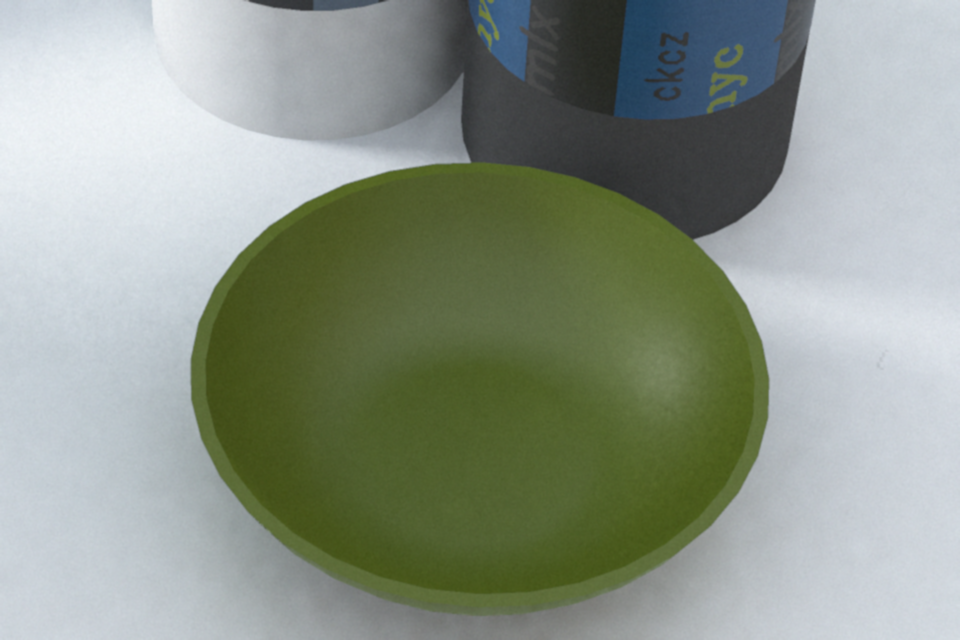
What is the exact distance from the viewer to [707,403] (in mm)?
574

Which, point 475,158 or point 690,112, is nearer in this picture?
point 690,112

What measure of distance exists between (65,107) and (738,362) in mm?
176

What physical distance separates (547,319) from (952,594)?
0.339ft

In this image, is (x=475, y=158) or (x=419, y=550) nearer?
(x=419, y=550)

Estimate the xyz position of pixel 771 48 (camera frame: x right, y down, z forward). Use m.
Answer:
(0.062, -0.057, 0.594)

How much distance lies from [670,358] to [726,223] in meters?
0.056

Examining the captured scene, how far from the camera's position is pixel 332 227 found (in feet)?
1.937

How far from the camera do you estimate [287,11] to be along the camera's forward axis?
0.614m

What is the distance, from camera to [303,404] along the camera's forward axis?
58.2cm

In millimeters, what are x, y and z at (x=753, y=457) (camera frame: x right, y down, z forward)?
(53, 27, 548)

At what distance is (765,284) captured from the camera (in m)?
0.621

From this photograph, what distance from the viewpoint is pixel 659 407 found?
58.3 cm

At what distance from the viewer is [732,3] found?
57.5 centimetres

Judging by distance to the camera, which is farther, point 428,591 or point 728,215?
point 728,215

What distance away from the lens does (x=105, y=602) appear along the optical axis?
55.7 cm

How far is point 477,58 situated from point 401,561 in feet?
0.395
